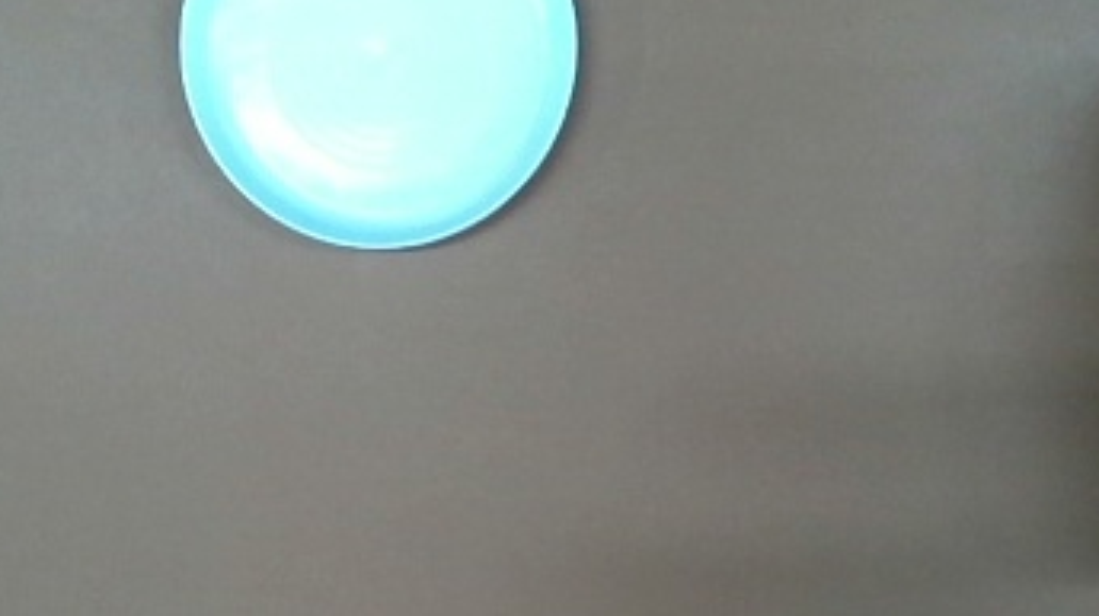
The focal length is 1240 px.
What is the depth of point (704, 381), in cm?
60.8
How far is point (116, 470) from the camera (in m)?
0.620
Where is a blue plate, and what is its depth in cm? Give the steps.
Pixel: (378, 46)
Endpoints: (180, 44), (576, 44)
Span in pixels = 576 - 180 = 396 px
True span: about 18.5 cm
Depth = focal length * true span / span in pixels = 1240 * 18.5 / 396 = 57.9 cm
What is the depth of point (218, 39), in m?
0.581
